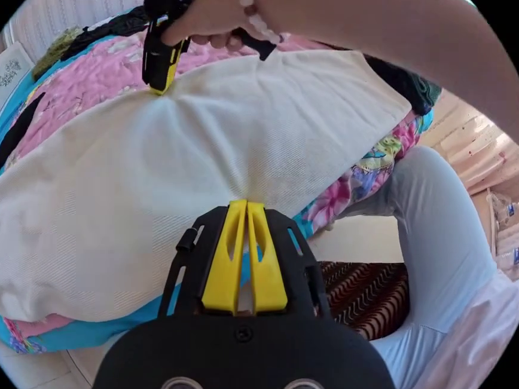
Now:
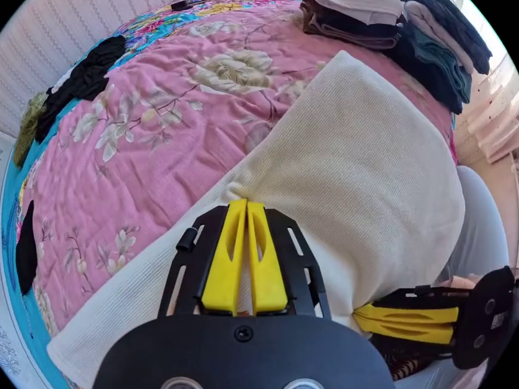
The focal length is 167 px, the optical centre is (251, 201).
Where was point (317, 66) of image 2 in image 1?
[297, 47]
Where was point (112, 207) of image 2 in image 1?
[124, 78]
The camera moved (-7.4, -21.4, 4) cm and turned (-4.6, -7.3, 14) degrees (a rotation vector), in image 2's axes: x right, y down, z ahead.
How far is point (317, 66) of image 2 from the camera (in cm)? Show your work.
Same point in image 1: (297, 47)
Lens distortion: too large to triangulate
Estimated depth ~ 25.5 cm
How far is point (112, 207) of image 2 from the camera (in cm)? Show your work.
Same point in image 1: (124, 78)
Lens distortion: too large to triangulate
Estimated depth ~ 20.6 cm
